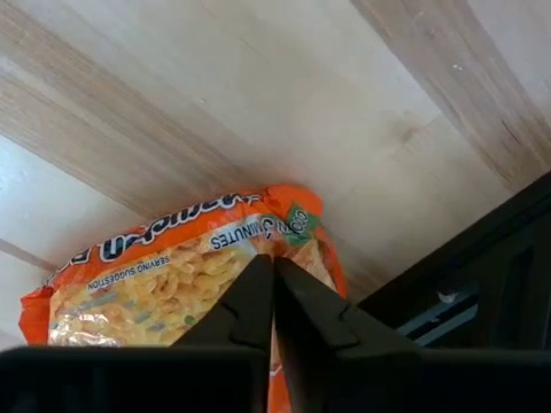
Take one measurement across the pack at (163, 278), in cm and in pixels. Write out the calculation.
Actual span ≈ 10.2 cm
Opposite edges: (21, 318), (326, 234)
Apparent span = sqrt((326 - 21)^2 + (318 - 234)^2) = 316 px
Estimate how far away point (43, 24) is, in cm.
9.0
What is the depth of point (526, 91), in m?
0.109
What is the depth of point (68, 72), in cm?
9.7
